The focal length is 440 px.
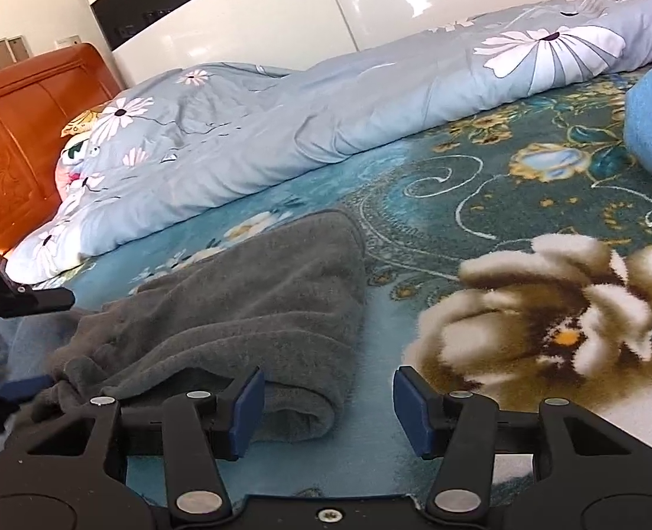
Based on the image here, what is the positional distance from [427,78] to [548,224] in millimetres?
344

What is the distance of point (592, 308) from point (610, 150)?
18.7 centimetres

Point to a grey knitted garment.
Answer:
(266, 311)

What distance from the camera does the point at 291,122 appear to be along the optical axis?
646 millimetres

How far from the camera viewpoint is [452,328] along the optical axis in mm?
219

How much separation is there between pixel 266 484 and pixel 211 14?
193.5 centimetres

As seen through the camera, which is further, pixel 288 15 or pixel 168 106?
pixel 288 15

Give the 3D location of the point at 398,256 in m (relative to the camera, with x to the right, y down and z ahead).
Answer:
(0.050, -0.006, 0.304)

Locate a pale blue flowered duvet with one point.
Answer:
(326, 110)

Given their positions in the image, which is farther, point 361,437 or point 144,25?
point 144,25

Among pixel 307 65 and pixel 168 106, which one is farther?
pixel 307 65

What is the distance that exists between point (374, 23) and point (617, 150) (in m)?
1.569

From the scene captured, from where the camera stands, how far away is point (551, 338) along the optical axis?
182 mm

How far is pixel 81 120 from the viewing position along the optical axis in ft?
3.876

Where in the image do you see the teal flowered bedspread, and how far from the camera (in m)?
[444, 204], 0.340 m

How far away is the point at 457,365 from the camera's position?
19.7 centimetres

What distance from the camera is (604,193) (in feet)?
0.831

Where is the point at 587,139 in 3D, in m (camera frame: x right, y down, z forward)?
(0.228, -0.110, 0.326)

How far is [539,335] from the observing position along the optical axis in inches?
7.37

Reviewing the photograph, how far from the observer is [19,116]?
111.2cm
